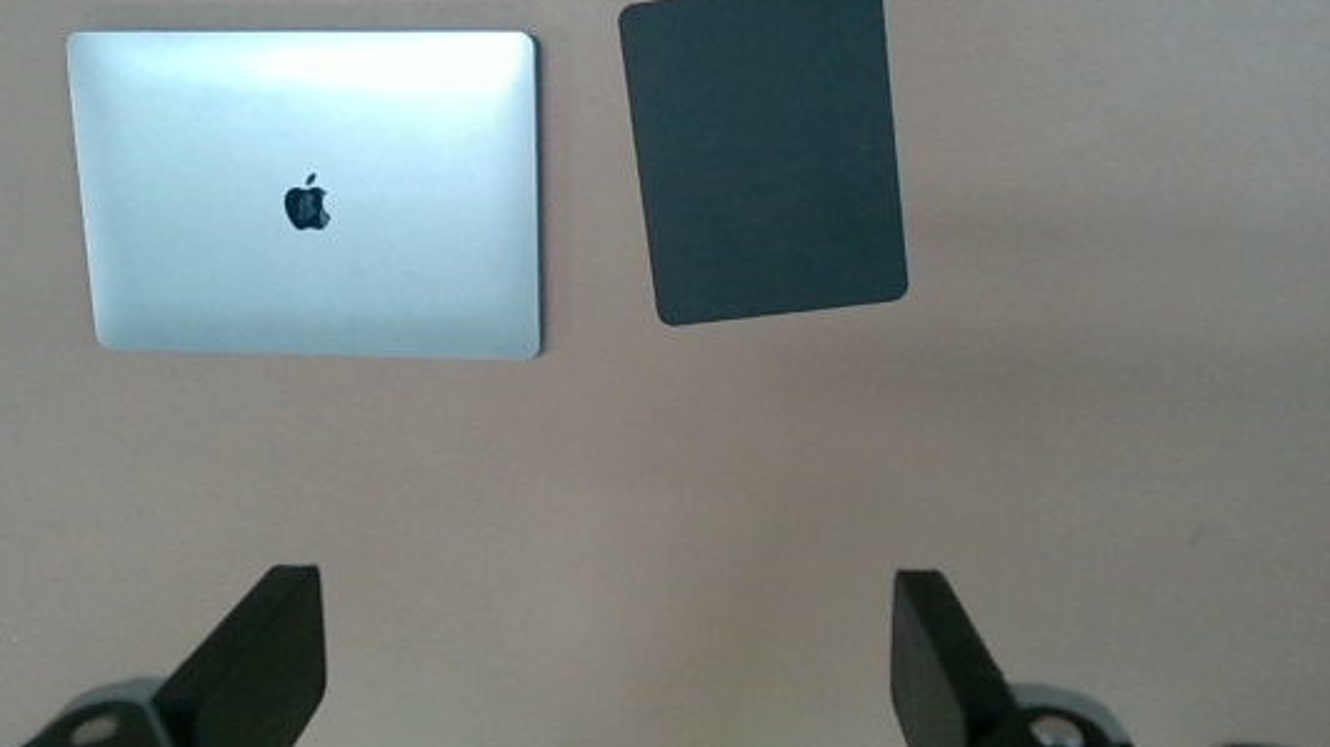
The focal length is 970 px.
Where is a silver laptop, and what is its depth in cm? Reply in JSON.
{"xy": [301, 193], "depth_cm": 62.8}
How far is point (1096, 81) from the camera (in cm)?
59.8
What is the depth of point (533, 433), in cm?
65.6
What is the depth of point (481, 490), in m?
0.664
